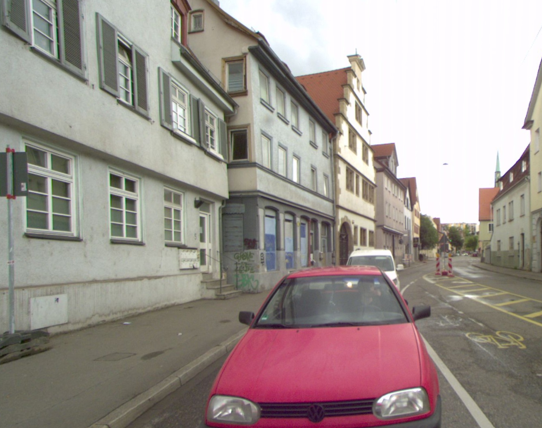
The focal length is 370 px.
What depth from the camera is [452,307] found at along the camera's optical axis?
9.98 metres

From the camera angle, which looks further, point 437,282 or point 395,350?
point 437,282

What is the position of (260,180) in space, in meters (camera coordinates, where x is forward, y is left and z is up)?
(15.30, 0.21, 1.27)

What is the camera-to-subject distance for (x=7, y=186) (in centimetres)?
637

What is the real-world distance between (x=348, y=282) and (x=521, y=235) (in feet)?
95.7

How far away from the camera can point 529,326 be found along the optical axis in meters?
6.59

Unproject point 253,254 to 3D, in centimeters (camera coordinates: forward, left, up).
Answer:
(1483, 52, -159)

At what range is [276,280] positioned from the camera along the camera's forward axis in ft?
51.7

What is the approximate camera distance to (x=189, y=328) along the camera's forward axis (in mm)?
8622

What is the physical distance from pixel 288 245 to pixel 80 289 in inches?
410

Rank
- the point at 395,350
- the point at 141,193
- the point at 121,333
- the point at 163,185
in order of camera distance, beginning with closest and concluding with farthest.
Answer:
the point at 395,350, the point at 121,333, the point at 141,193, the point at 163,185

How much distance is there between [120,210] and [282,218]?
8.05 metres

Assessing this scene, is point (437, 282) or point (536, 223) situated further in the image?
point (536, 223)

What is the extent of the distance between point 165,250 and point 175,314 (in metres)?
1.80

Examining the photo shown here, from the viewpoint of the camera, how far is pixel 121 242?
32.2 feet

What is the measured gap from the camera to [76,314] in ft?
26.6

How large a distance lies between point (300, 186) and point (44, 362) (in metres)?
14.2

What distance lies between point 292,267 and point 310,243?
2473 mm

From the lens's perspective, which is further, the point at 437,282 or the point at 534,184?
the point at 534,184

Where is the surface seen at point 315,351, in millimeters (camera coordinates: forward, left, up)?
(2902, -363, -1108)

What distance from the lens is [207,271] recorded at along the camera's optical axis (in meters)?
13.9

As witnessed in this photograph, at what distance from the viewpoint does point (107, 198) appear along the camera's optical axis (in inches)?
377

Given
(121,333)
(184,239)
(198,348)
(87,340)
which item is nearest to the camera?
(198,348)
